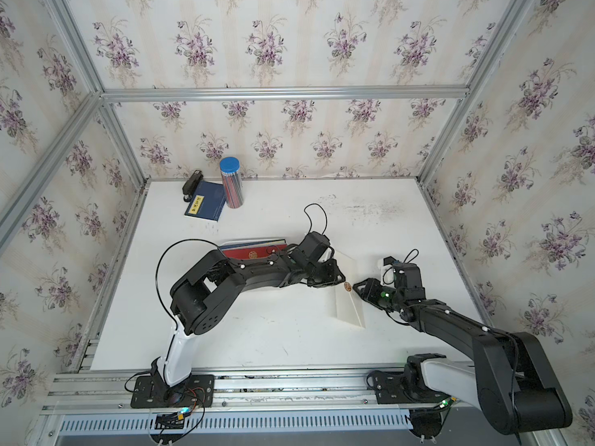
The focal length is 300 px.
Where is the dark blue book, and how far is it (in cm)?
(208, 199), 115.4 cm
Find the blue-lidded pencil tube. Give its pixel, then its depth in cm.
(230, 168), 99.7 cm
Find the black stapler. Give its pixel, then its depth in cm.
(190, 186), 114.6 cm
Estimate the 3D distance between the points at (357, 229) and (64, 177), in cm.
96.0
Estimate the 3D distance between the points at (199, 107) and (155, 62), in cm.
18.9
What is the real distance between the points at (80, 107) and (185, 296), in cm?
70.4
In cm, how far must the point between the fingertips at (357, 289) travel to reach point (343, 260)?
10.3
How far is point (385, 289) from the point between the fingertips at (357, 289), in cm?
12.4
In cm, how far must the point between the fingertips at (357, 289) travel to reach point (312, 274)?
21.8
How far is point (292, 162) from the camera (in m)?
1.222
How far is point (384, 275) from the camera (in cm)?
81.3
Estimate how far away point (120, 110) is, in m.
1.024
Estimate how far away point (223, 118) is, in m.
1.065
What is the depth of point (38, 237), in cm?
73.7
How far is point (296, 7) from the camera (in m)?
0.815
